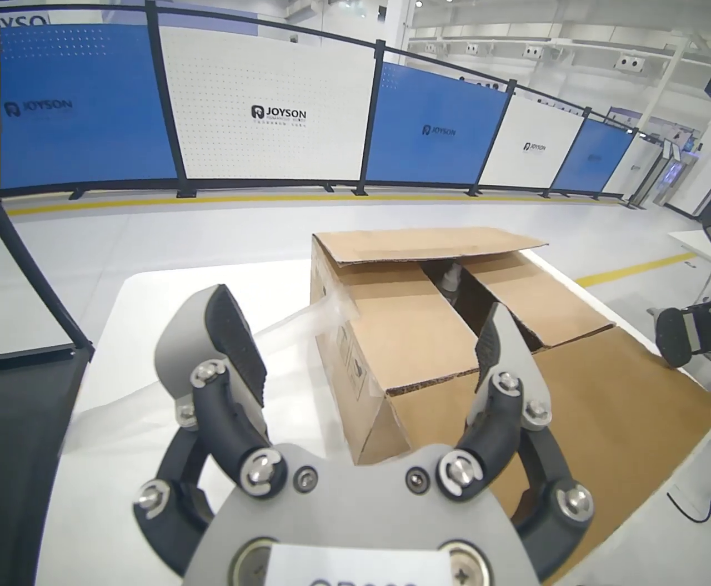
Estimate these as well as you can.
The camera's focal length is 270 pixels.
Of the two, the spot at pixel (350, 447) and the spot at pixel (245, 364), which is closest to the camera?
spot at pixel (245, 364)
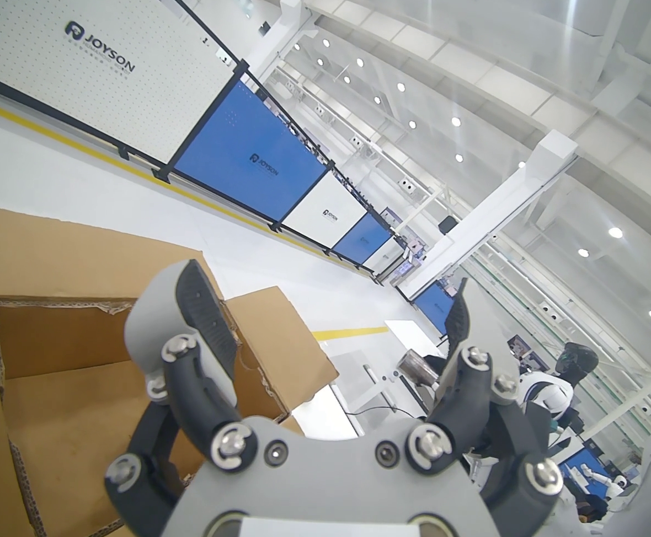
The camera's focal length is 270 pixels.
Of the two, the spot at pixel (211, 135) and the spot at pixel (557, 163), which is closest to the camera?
spot at pixel (211, 135)
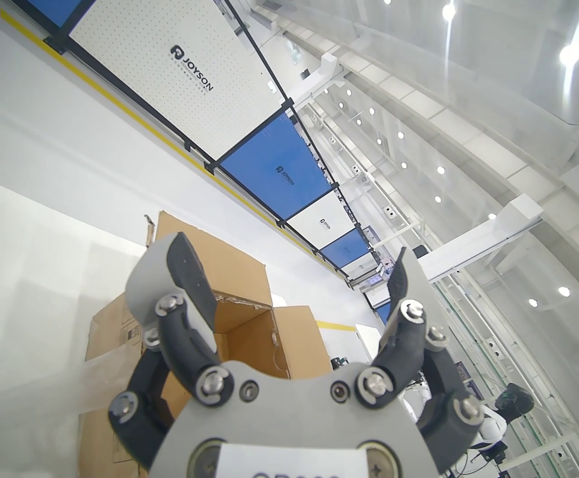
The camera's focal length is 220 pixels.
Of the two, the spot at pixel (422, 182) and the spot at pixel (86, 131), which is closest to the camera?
spot at pixel (86, 131)
